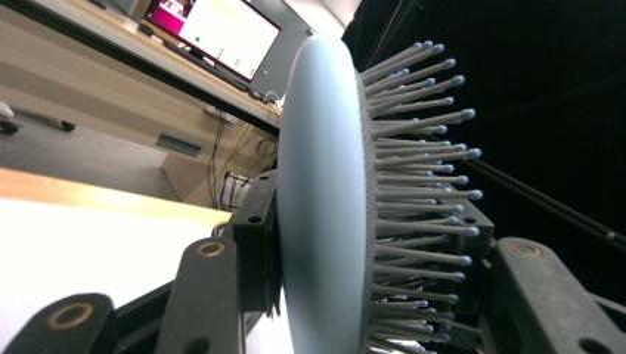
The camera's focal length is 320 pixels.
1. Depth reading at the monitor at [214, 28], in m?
Roughly 1.621 m from the viewpoint.
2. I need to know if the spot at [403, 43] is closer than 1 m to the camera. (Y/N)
N
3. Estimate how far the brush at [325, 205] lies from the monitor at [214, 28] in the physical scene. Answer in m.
Straight line: 1.802 m.
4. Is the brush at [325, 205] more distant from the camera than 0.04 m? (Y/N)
Y
